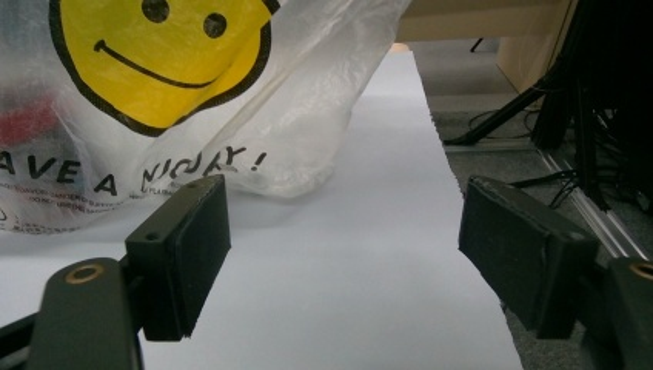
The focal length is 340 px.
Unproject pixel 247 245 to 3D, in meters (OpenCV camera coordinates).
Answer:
(-0.042, 0.033, 0.181)

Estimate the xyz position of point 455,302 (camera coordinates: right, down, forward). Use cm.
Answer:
(5.5, 5.0, 14.2)

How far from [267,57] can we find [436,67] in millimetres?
2092

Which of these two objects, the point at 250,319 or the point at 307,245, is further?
the point at 307,245

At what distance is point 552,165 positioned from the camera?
1.259 meters

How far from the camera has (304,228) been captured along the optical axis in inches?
7.28

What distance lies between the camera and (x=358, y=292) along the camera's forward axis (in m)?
0.151

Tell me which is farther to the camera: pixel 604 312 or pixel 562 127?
pixel 562 127

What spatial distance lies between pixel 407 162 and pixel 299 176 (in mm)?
72

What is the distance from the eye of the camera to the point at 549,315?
0.235ft

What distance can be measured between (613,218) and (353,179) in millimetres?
1287

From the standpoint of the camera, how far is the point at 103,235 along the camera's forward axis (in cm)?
20.7

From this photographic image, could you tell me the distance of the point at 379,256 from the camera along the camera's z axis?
16.5 centimetres

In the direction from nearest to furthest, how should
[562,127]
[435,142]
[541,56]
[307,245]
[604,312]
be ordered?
[604,312] < [307,245] < [435,142] < [562,127] < [541,56]

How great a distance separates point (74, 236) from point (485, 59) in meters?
2.298

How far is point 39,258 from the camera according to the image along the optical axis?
0.198m

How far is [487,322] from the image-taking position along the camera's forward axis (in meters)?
0.134
